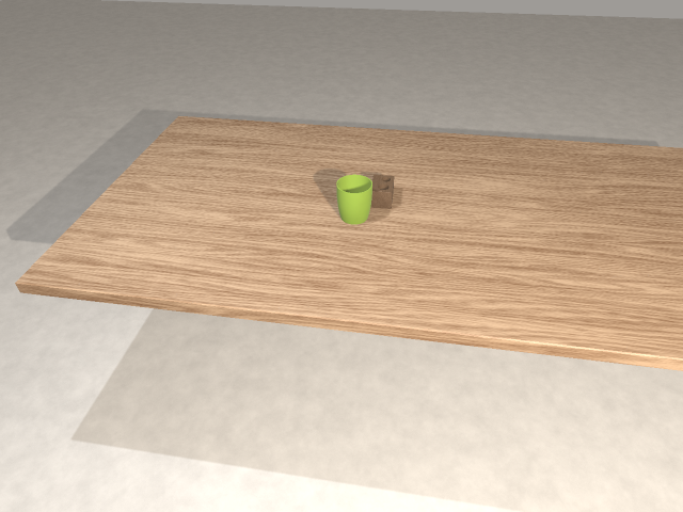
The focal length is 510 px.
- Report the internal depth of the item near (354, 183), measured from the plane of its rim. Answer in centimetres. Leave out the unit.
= 8.2
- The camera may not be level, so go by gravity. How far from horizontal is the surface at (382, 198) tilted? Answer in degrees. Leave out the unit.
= 90
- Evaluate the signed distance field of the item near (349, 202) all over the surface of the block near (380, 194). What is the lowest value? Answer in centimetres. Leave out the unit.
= 1.4
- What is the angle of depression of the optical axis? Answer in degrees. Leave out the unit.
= 39
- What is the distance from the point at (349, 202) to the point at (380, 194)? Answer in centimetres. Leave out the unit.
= 10.4
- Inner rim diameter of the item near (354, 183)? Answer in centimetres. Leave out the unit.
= 7.5
